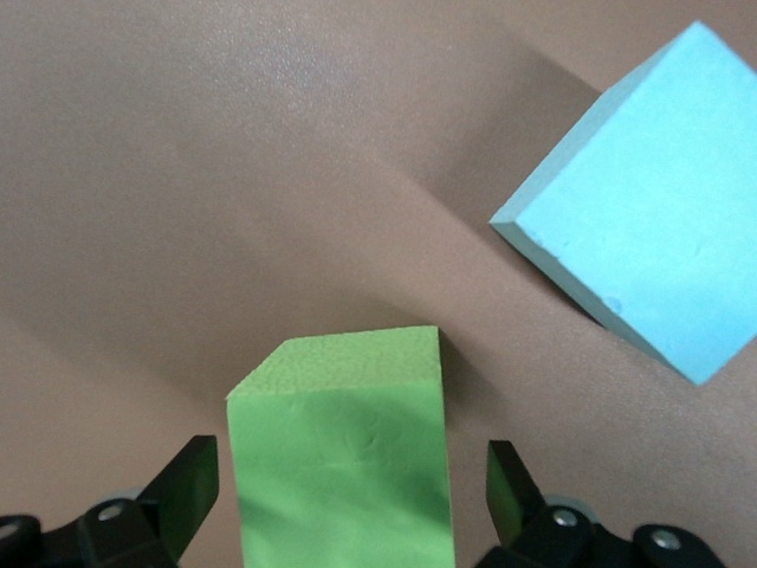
Operator: The light blue block at pixel (636, 213) is on the left or the right of the end effector?
Robot: right
Operator: Using the camera on my hand, how far up or down is the light blue block at pixel (636, 213) from where I point (centimeters)? Digits only. Use signs: + is down.
Robot: -8.5
